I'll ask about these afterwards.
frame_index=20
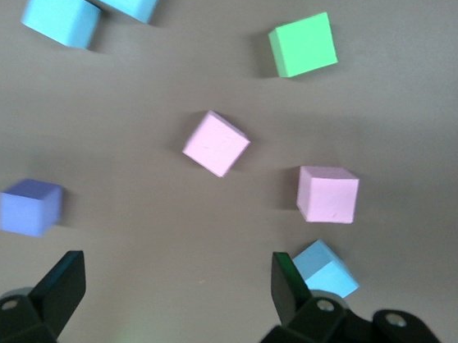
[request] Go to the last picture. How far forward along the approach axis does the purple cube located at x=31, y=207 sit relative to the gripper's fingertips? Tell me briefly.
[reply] The purple cube located at x=31, y=207 is 11.0 in ahead.
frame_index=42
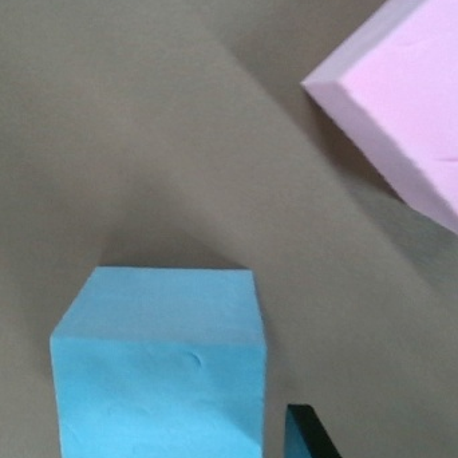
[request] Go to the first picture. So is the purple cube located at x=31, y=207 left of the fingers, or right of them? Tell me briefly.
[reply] Left.
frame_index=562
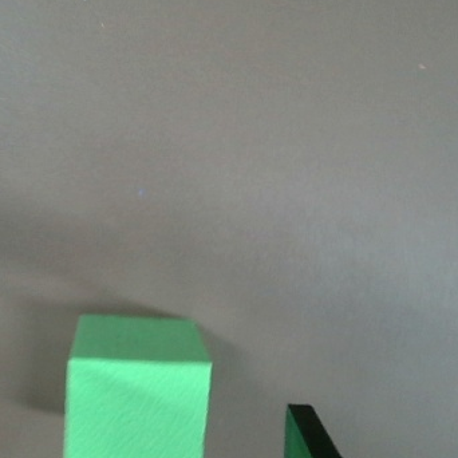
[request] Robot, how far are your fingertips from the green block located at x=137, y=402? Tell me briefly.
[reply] 2.1 in in a straight line.
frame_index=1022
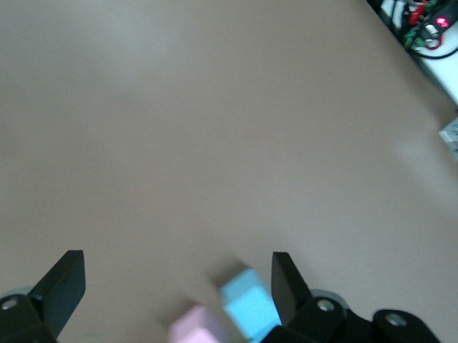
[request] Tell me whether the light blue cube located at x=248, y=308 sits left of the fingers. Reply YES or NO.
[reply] NO
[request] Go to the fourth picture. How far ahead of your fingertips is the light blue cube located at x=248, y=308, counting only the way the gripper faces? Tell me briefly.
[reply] Approximately 10.8 in.
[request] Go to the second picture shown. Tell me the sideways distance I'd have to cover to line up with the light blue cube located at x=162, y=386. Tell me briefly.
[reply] 0.4 in right, approximately.
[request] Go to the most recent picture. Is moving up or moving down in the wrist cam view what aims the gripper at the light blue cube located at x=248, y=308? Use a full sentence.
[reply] Go down to aim at the light blue cube located at x=248, y=308.
